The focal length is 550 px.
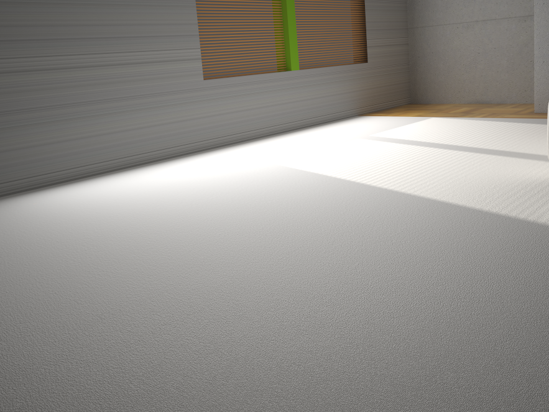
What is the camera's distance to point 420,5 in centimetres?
747

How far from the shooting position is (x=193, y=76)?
5.03 m

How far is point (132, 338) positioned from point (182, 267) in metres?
0.58

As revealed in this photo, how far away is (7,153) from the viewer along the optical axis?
3.92 metres

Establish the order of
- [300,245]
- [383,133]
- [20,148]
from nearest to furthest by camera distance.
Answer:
[300,245] < [20,148] < [383,133]

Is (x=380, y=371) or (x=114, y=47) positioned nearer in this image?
(x=380, y=371)

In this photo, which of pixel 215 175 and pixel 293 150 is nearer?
pixel 215 175

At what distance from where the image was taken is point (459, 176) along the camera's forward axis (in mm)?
3430

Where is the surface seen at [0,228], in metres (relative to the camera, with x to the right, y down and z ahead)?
(-1.53, 0.12, 3.13)

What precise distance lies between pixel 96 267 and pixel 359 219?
1241 mm

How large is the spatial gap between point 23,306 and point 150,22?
10.5ft

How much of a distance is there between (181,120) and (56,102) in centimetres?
118

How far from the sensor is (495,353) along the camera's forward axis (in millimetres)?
1498

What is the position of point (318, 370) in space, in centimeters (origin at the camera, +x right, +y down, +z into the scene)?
(12, 43, 150)

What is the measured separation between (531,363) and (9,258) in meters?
2.22

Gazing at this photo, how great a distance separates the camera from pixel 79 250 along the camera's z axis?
2629 mm

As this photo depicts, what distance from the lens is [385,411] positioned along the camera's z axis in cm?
131

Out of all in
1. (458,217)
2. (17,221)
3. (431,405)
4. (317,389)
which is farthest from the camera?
(17,221)

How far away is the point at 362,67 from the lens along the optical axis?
22.9 ft

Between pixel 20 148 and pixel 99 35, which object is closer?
pixel 20 148

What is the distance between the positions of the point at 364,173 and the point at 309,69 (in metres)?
2.85

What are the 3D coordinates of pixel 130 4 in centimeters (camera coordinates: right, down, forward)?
(-120, -168, 445)

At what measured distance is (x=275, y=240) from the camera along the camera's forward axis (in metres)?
2.54
